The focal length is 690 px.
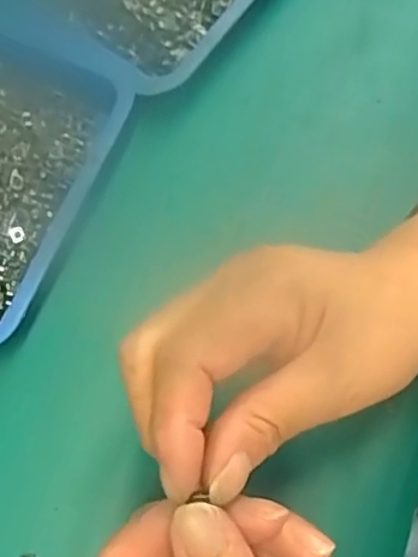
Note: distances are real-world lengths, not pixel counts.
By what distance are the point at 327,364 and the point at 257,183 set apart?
16.6cm

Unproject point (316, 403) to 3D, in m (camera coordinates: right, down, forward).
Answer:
(0.034, 0.039, 0.213)

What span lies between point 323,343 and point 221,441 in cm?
4.5

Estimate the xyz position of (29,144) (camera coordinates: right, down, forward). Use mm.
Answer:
(-87, -63, 347)

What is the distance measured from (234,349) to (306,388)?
0.029 m

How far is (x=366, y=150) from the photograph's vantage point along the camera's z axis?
1.187 ft

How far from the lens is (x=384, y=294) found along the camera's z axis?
8.81 inches

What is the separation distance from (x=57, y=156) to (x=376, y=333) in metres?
0.194

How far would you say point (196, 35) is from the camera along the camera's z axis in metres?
0.359

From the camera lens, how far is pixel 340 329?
216mm

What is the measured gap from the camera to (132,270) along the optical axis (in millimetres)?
358

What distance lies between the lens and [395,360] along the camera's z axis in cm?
22.3

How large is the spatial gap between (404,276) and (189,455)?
0.316 feet

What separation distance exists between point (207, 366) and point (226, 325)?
0.013m

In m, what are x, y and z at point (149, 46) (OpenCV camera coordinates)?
(-0.029, -0.109, 0.355)

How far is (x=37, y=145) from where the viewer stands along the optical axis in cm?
34.7

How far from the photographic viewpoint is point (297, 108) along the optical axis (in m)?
0.369

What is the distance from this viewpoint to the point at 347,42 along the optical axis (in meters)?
0.382
